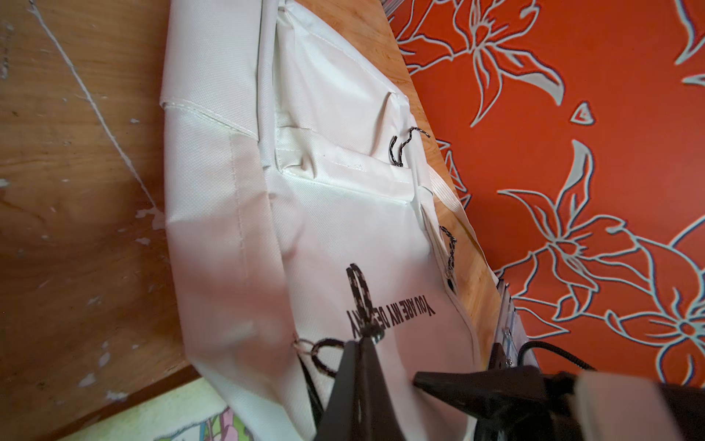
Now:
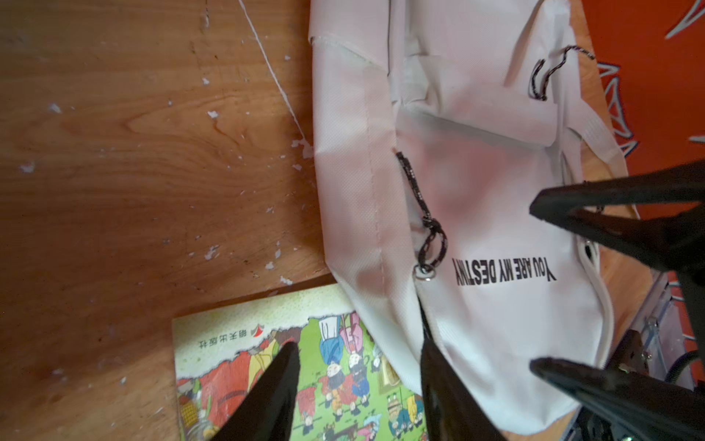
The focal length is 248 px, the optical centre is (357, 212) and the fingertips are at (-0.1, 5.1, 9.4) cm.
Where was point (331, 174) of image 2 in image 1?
[189, 244]
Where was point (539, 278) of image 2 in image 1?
[423, 314]
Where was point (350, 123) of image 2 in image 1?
[213, 187]
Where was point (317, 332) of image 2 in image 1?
out of view
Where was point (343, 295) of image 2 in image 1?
[210, 391]
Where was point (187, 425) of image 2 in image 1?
out of view
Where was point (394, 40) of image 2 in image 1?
[264, 113]
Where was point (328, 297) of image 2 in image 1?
[186, 401]
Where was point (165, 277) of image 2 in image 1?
out of view
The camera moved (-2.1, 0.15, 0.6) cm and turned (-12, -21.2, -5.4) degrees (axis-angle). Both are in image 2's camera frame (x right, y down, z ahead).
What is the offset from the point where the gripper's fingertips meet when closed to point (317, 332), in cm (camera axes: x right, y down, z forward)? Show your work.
Match in image 1: out of view, so can't triangulate
Depth by eye ≈ 15.6 cm
Right of the camera ≈ -2.5 cm
Down from the camera ≈ 7.1 cm
Offset = (right, down, depth) - fingertips = (-2.5, 7.1, 15.6) - (-0.1, 5.1, 9.4) = (-2.4, 2.0, 6.2) cm
Would the fingertips close on that exact spot? no
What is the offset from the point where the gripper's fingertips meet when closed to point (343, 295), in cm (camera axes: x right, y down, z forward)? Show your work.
Match in image 1: (210, 391)
Lens distortion: small
Without the rotation = (210, 391) rotated by (12, 21.2, 5.4) degrees = (314, 298)
Disparity in x = 314 - 343 = -29 px
Pixels from centre = 314 - 357 = -43 px
Depth = (focal length · move right - pixels from centre · move ahead) / disparity = (248 · (-2.1) - (-43) · 0.6) / (-29) = (-520.8 - (-25.8)) / (-29) = -495 / (-29) = 17.1 cm
Right of the camera ≈ -1.0 cm
Down from the camera ≈ 5.4 cm
Offset = (right, down, depth) - fingertips = (-1.0, 5.4, 17.1) - (-0.1, 5.1, 9.4) = (-0.9, 0.3, 7.7) cm
Would the fingertips close on that exact spot? no
